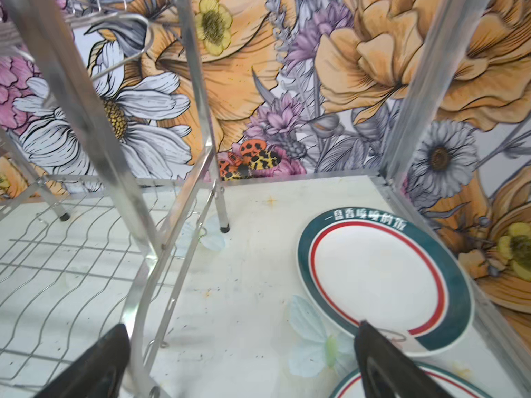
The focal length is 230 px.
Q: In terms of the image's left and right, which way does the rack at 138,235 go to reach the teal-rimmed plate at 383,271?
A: right
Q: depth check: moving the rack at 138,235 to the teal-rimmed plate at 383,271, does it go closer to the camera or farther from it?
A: farther
